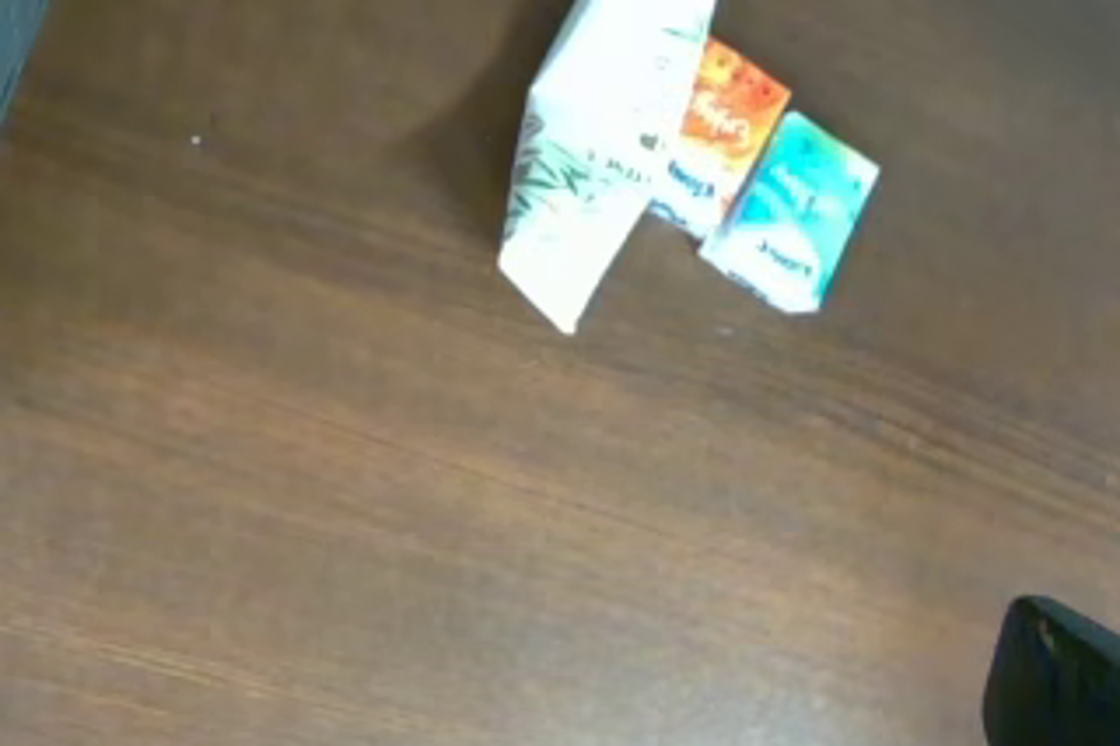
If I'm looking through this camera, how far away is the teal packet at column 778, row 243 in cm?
48.8 centimeters
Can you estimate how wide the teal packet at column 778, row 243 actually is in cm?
5.0 centimeters
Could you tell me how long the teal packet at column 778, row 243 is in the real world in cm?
7.6 centimeters
